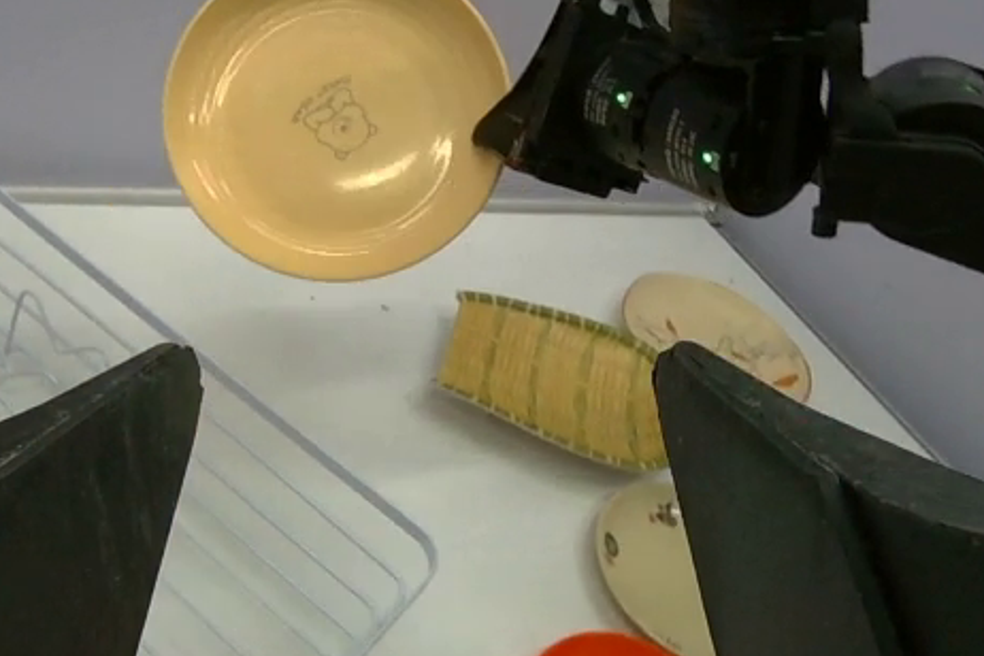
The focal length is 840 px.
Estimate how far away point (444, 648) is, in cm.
50.1
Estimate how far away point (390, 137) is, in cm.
48.4
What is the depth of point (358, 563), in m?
0.529
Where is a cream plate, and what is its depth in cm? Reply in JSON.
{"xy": [646, 561], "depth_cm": 60.3}
